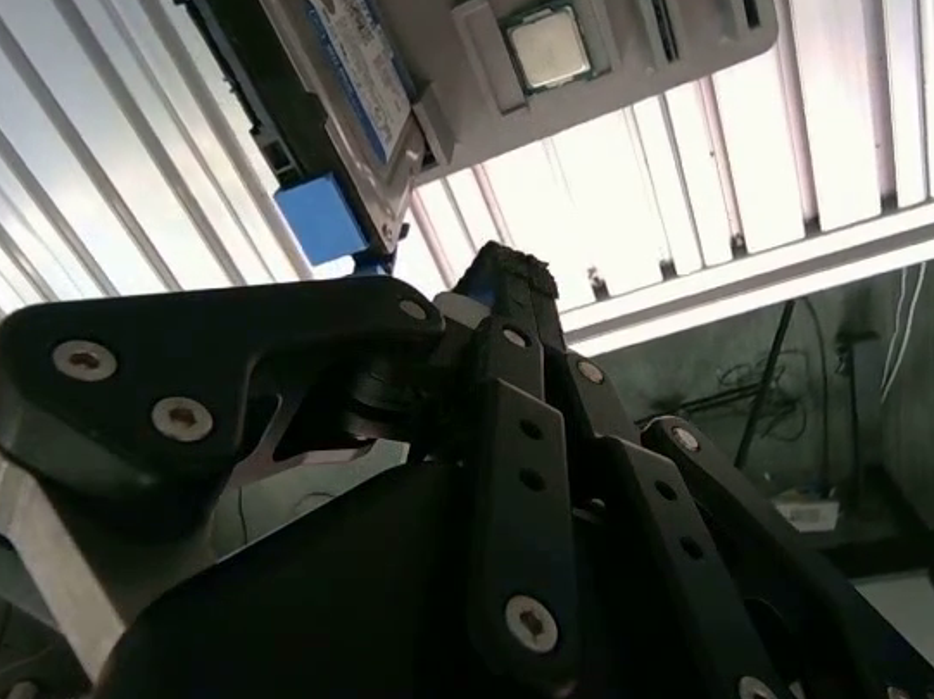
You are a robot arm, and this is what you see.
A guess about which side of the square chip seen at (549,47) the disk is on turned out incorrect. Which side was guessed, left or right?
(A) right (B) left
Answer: (A) right
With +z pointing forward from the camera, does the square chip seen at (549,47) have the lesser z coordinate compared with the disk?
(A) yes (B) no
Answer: (B) no
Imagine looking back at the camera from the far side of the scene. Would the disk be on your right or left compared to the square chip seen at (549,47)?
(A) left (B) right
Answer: (B) right
